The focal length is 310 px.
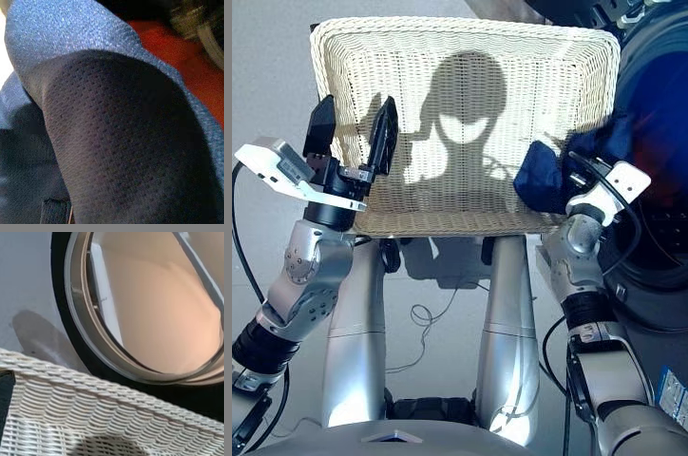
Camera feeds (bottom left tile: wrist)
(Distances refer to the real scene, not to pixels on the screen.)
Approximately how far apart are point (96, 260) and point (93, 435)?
210 millimetres

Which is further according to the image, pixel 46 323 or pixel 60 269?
pixel 46 323

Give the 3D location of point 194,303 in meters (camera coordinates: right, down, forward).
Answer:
(0.095, -0.046, 0.349)

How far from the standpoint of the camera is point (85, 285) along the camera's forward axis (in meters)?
0.40

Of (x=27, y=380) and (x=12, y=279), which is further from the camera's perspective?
(x=12, y=279)

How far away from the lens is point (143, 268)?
1.201 ft

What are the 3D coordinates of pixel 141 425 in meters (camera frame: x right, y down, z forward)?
(0.033, 0.091, 0.337)

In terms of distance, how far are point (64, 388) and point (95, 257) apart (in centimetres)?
18.2

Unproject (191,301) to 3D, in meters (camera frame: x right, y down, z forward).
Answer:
(0.091, -0.049, 0.351)

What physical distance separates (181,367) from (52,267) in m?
0.29

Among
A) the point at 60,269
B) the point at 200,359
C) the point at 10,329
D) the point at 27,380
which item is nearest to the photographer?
the point at 27,380

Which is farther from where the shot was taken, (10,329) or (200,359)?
(10,329)

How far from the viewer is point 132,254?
36.6cm

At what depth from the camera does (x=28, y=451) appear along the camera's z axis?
0.27 meters

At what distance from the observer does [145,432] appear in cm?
34.7

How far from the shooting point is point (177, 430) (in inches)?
14.10

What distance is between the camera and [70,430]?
30.8cm

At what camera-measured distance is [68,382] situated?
0.27 m

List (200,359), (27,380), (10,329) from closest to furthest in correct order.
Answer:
(27,380) → (200,359) → (10,329)

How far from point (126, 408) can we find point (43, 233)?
0.89m

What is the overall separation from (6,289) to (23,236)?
266 millimetres

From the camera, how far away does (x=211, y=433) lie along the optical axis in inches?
14.92
